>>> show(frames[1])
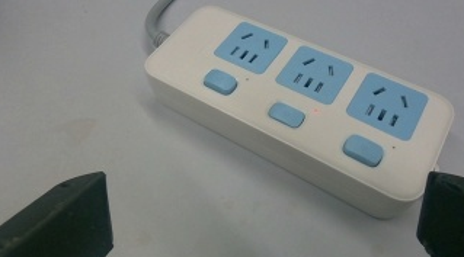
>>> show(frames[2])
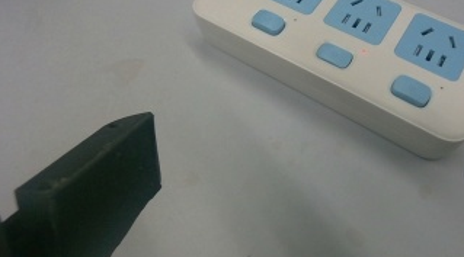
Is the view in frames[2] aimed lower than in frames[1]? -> yes
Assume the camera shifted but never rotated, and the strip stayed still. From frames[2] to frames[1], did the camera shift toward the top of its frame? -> yes
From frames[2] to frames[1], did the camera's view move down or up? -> up
